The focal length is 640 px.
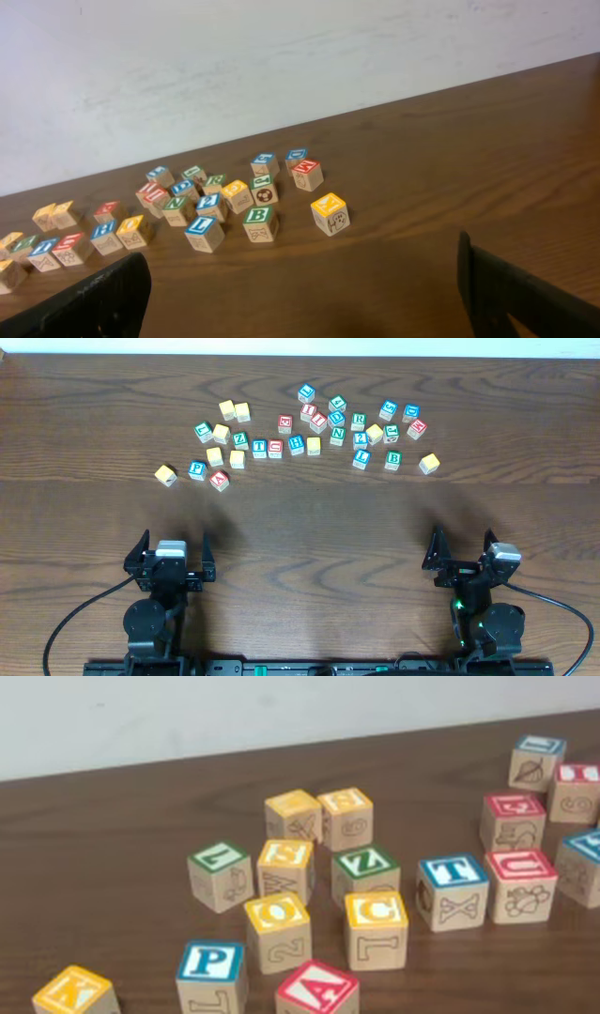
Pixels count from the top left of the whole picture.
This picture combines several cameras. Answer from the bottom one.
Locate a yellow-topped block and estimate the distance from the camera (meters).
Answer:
[78,1010], 0.287 meters

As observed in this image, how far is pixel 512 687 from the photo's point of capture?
62.2 cm

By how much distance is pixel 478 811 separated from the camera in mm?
494

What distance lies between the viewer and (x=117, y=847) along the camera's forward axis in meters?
0.48

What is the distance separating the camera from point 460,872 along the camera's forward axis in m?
0.37

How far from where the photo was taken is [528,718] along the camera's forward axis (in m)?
0.64

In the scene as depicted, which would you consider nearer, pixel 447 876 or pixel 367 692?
pixel 447 876

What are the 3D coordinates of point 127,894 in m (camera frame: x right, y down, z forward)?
(-0.118, 0.033, 0.423)

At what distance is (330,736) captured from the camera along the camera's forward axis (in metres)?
0.62

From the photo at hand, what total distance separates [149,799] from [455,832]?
0.815ft

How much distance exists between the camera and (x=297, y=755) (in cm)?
60.0

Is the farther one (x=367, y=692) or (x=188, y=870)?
(x=367, y=692)

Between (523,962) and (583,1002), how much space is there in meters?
0.04

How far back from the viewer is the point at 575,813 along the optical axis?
1.532 feet

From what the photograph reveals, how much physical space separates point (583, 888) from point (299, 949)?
0.17 m

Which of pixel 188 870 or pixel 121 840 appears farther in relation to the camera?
pixel 121 840

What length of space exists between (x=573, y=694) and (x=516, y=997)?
392mm

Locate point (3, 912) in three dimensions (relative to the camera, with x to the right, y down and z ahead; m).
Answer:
(-0.203, 0.045, 0.411)
